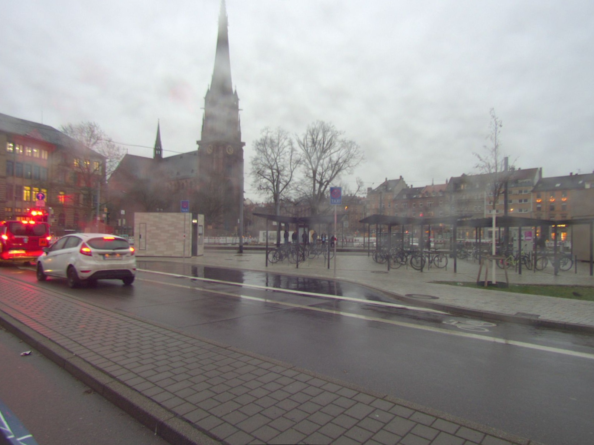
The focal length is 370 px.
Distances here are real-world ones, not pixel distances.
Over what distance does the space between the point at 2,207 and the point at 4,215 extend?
14223mm

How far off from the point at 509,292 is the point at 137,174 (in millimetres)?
75273

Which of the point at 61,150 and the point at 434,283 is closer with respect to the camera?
the point at 434,283

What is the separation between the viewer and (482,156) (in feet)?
43.3

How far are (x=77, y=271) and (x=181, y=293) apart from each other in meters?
14.1

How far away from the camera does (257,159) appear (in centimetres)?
6726

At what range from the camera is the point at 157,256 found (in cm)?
2318

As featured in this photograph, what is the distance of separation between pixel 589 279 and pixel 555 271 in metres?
2.66

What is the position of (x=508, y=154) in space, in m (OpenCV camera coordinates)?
(6.86, -2.16, 12.23)

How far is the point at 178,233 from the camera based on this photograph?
23.1m

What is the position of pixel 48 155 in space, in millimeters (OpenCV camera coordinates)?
(-43577, -11451, 63735)

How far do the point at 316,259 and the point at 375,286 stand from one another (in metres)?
12.6

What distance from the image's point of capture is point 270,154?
65171mm

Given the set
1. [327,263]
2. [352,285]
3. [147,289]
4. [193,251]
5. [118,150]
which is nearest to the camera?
[352,285]

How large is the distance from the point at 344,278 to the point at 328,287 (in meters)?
8.52

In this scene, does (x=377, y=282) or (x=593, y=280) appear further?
(x=593, y=280)

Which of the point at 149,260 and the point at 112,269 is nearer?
the point at 112,269

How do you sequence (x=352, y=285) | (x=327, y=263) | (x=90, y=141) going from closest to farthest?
(x=352, y=285) < (x=327, y=263) < (x=90, y=141)

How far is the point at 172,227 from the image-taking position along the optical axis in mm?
23135

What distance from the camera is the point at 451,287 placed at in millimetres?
11814

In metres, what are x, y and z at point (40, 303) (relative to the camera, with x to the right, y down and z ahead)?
(-4.84, 1.48, 6.86)

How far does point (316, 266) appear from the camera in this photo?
62.2 ft

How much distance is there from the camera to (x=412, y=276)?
1541cm
